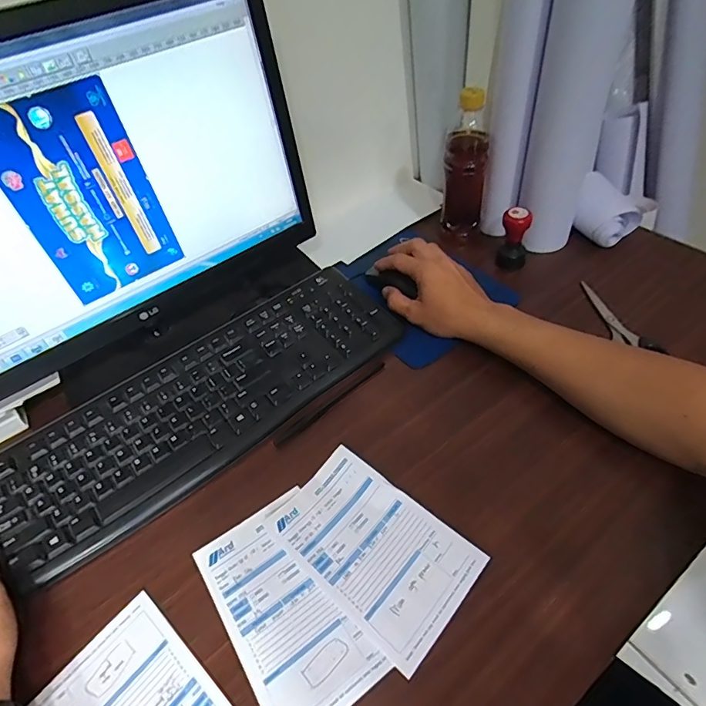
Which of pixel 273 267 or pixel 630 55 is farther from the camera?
pixel 630 55

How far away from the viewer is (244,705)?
323mm

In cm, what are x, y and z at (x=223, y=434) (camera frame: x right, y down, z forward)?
(-12.8, 8.1, 45.7)

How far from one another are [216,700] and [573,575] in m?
0.281

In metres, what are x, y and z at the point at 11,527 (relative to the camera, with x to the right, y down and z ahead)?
(-0.301, 0.154, 0.407)

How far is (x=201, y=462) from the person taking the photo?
1.459 ft

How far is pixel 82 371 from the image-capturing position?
53.7 cm

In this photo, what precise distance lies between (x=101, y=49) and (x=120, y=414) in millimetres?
324

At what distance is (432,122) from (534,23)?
0.216 meters

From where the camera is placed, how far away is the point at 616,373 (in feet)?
1.326

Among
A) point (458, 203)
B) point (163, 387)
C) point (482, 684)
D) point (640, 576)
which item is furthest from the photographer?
point (458, 203)

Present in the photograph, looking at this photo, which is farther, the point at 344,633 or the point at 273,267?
the point at 273,267

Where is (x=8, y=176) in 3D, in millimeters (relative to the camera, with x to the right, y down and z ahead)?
(-271, -139, 363)

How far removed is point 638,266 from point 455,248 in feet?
0.774

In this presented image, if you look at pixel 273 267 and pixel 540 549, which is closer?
pixel 540 549

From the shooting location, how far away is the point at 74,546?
40.0 cm

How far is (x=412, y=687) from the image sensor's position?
0.320 meters

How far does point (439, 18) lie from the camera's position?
0.568 m

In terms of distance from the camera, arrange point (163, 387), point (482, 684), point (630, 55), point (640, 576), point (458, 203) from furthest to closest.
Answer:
point (630, 55)
point (458, 203)
point (163, 387)
point (640, 576)
point (482, 684)

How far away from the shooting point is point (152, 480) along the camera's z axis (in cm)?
43.5

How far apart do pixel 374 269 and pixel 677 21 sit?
0.559 meters

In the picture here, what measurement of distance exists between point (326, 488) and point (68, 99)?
1.265 ft

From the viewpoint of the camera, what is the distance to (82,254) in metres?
0.425
